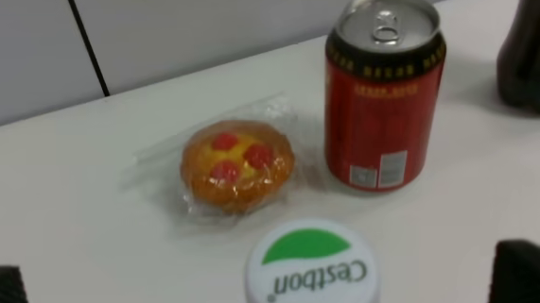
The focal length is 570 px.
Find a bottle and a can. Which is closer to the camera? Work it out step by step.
Bottle: at (519, 53), depth: about 37.1 cm
Can: at (385, 43), depth: about 28.6 cm
Compare the depths: 28.6 < 37.1
Closer: can
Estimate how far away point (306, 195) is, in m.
0.366
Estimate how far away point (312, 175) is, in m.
0.378
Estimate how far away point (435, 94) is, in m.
0.311
